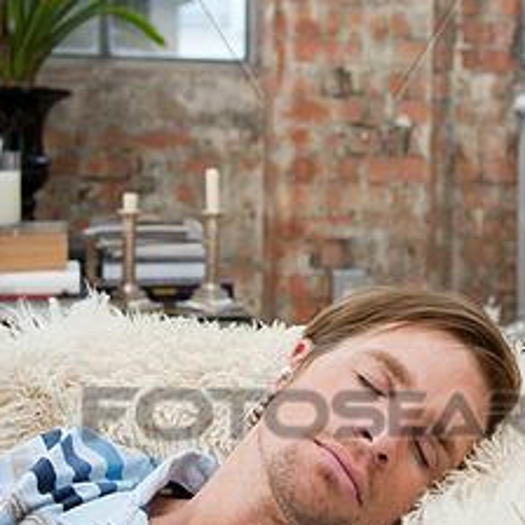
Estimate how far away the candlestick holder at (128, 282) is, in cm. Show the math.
Opposite edges: (123, 209), (143, 312)
Actual size ≈ 19.9 cm
Size in the image = √((143 − 123)² + (312 − 209)²) = 105 px
Focal length ≈ 1070 px
Depth = focal length × actual size / size in the image = 1070 × 19.9 / 105 = 202.8 cm
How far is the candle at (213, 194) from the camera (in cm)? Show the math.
Opposite edges: (212, 167), (212, 215)
Actual size ≈ 9.3 cm
Size in the image = 215 − 167 = 48 px
Depth = focal length × actual size / size in the image = 1070 × 9.3 / 48 = 207.3 cm
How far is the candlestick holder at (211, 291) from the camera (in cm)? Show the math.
Opposite edges: (207, 214), (242, 322)
Actual size ≈ 21.5 cm
Size in the image = √((242 − 207)² + (322 − 214)²) = 114 px
Depth = focal length × actual size / size in the image = 1070 × 21.5 / 114 = 201.8 cm
